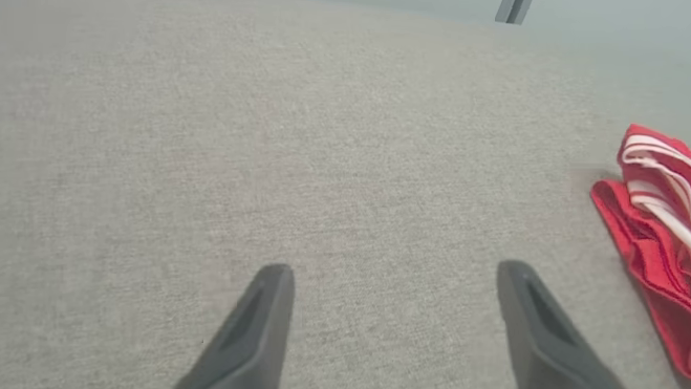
Q: Is the spot at pixel 169,110 more than 0.1 metres from where the picture was taken? Answer yes or no.
A: yes
Q: Which is nearest the camera out of the spot at pixel 178,187 and the spot at pixel 123,71?
A: the spot at pixel 178,187
Q: Is the spot at pixel 685,35 or is the spot at pixel 661,338 the farther one from the camera?
A: the spot at pixel 685,35
Q: Give me the depth of the spot at pixel 247,122. Report lengths in m. No need to be exact.
A: 0.27 metres
